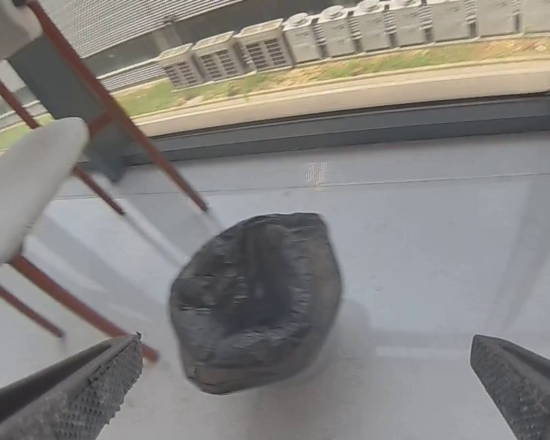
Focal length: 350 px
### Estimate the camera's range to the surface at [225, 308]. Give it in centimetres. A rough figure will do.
Somewhere near 53 cm.

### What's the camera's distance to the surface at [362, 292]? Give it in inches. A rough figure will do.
I'd estimate 27 in.

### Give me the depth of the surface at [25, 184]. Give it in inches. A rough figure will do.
It's 22 in away.

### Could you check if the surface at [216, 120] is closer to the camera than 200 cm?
yes

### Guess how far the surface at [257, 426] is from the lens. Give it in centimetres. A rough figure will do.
The depth is 60 cm.

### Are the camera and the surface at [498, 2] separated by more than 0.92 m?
no

